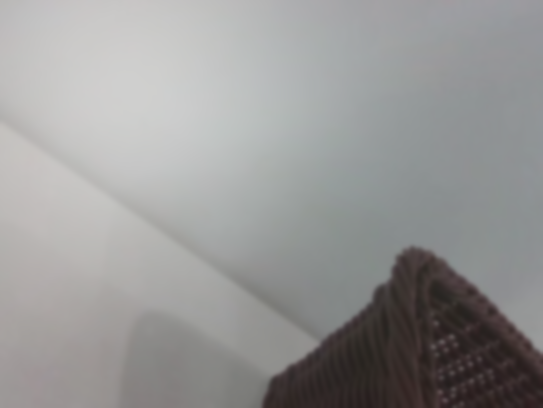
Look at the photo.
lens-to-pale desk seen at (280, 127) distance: 354 mm.
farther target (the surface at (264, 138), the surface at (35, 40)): The surface at (264, 138).
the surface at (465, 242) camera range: 404 mm.
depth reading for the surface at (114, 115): 344 mm.
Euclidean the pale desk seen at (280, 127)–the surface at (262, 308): 159 mm.
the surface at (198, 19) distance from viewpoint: 310 mm.
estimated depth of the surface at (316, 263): 422 mm.
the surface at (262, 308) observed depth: 430 mm.
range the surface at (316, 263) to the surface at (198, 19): 211 mm.
